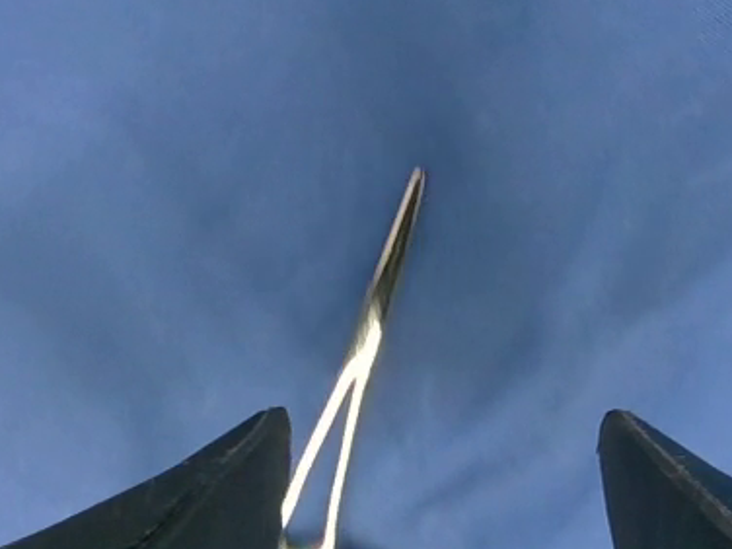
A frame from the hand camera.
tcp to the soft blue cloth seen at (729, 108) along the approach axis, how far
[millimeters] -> 46 mm
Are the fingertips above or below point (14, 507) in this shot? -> Above
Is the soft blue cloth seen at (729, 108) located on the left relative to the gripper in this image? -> No
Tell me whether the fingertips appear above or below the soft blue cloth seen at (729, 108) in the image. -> Below
